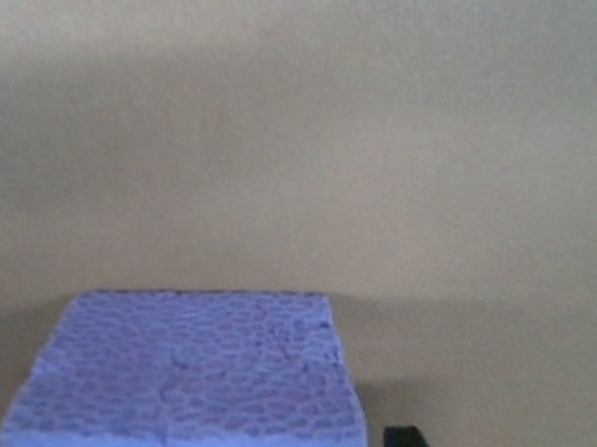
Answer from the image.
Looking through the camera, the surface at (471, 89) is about 0.15 m away.
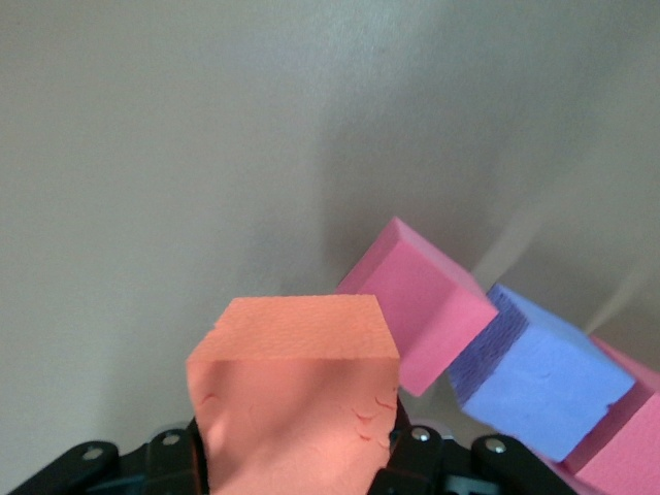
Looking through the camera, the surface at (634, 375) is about 0.21 m away.
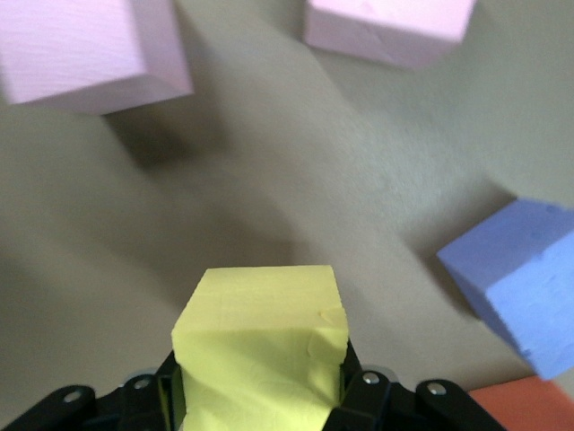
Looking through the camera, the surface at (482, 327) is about 0.22 m away.
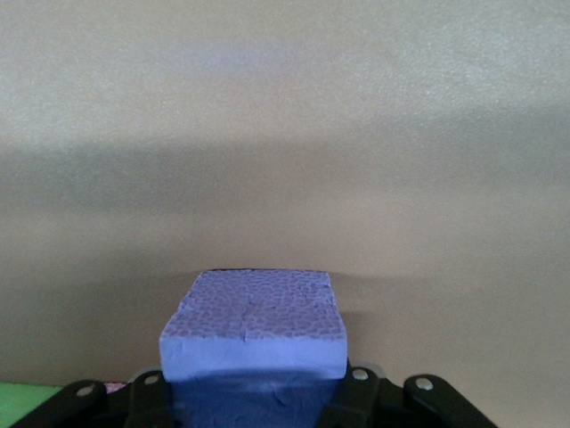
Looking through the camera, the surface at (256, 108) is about 0.14 m away.
